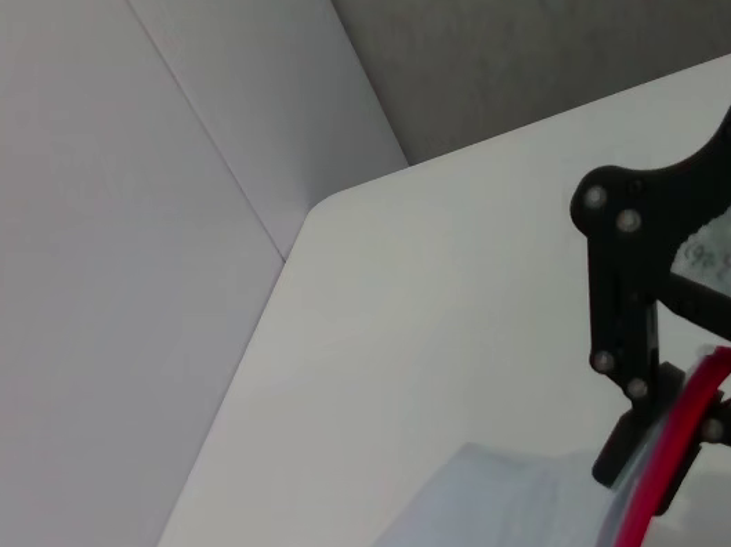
What's the distance to point (318, 33) from the camera position?
Answer: approx. 82.4 cm
what's the real distance point (318, 33) to point (58, 47)
Answer: approx. 39.1 cm
checking depth order, point (58, 47) or point (8, 445) nearer the camera?
Answer: point (8, 445)
For point (434, 104) and point (199, 154), whose distance to the camera is larger?
Answer: point (434, 104)
Estimate the distance that separates point (199, 154) and point (260, 209).
Answer: approx. 7.4 cm
